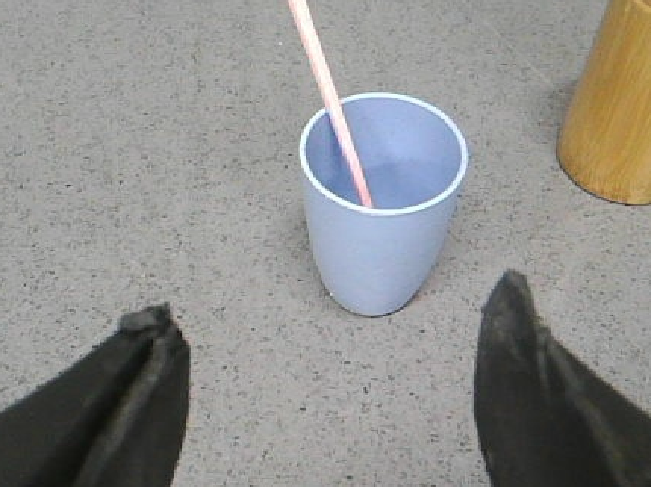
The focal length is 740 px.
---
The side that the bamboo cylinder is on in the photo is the right.
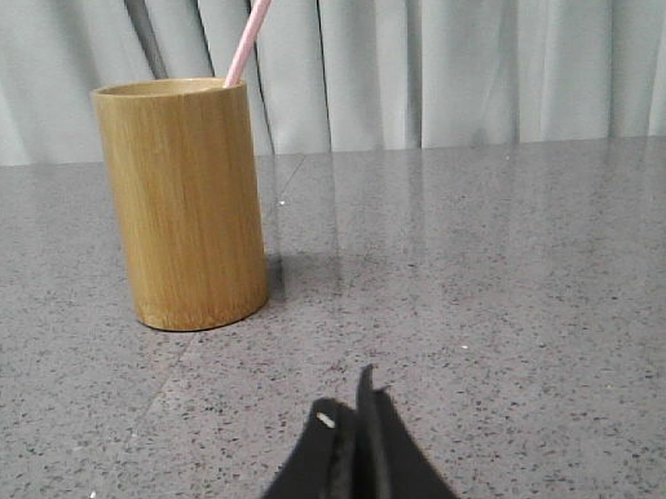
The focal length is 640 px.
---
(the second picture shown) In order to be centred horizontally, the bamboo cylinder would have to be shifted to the right.
